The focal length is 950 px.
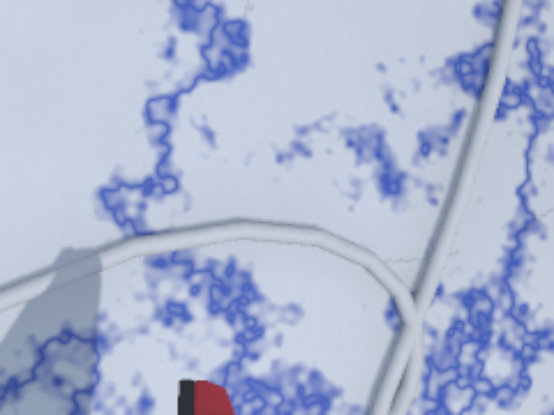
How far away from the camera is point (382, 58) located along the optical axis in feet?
0.61

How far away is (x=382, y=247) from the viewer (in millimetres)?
187

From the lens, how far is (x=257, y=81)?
0.18m

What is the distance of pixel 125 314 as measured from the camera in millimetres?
169
